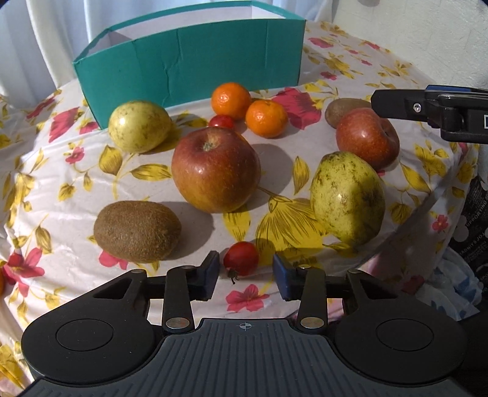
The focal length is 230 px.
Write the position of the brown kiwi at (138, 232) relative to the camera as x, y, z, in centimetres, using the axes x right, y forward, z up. (-7.1, 14.0, -2.0)
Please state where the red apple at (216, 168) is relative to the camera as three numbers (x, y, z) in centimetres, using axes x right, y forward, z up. (-1.8, 14.9, 2.2)
